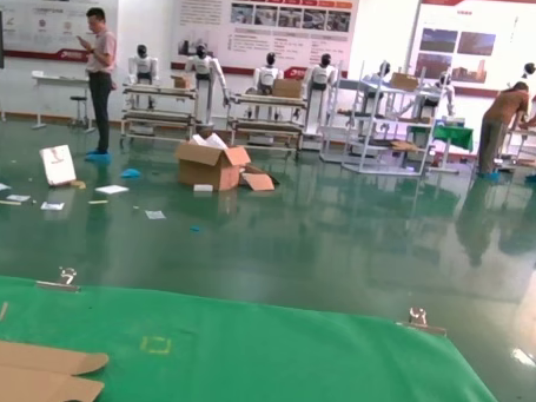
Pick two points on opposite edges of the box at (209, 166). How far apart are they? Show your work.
True span ≈ 58.6 cm
Opposite edges: (179, 164), (239, 169)
Span in the image = √((239 - 179)² + (169 - 164)²) = 60 px
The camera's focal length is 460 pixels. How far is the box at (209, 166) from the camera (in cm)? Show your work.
Distance from the camera = focal length · true span / span in the image = 460 · 58.6 / 60 = 449.3 cm
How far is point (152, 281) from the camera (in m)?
2.66
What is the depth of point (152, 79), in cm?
580.3
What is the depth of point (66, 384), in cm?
51.7
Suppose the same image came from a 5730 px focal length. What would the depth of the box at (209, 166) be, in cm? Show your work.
Distance from the camera = focal length · true span / span in the image = 5730 · 58.6 / 60 = 5596.3 cm
